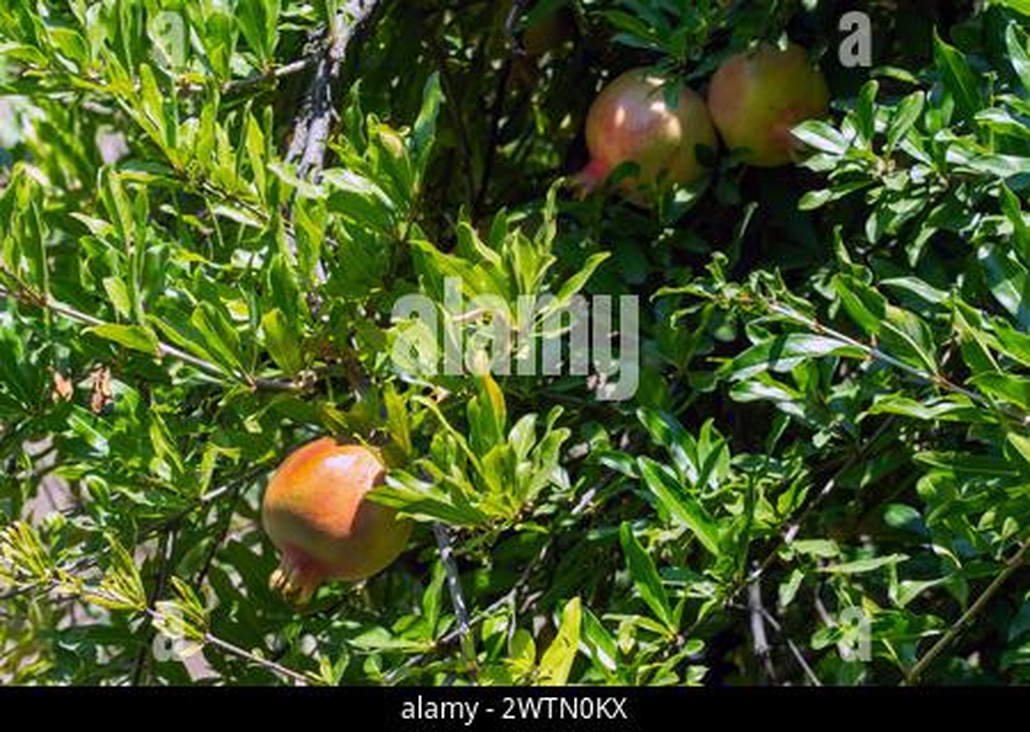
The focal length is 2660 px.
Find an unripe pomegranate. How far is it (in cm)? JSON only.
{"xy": [330, 518], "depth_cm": 146.3}
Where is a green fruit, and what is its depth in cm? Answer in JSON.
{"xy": [646, 133], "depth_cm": 167.9}
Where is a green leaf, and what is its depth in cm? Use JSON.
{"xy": [646, 577], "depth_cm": 146.4}
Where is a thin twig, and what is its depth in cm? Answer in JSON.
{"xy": [891, 360], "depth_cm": 141.2}
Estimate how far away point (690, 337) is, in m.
1.632
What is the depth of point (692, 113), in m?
1.682
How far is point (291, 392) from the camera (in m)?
1.474
